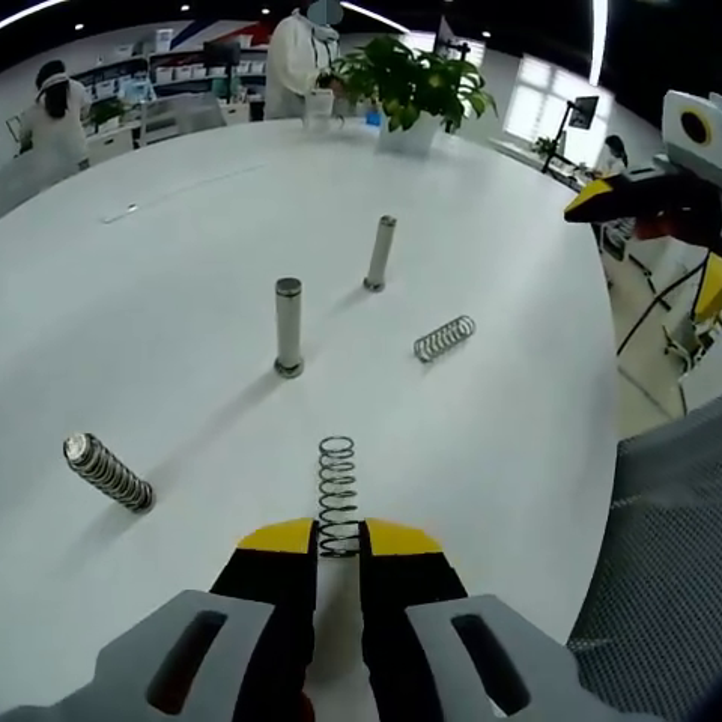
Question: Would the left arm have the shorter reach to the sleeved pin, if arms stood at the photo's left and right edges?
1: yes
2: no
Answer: 1

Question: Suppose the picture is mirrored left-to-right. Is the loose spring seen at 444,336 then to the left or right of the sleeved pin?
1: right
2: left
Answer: 2

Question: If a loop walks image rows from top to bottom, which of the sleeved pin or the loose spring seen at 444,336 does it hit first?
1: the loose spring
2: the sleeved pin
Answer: 1

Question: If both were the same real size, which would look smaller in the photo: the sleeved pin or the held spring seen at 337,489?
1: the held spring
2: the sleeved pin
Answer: 1

